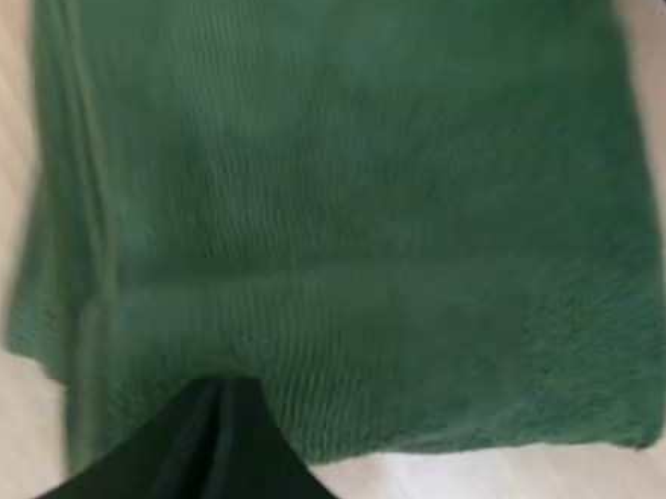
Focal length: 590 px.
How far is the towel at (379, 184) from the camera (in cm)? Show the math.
Actual span ~ 20.5 cm
Edge pixels: (37, 184), (651, 184)
Span in pixels = 651 - 37 = 614 px
Distance from the camera = focal length * actual span / span in pixels = 590 * 20.5 / 614 = 19.7 cm
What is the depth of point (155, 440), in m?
0.090
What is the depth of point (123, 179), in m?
0.177
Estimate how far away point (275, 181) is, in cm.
18.3
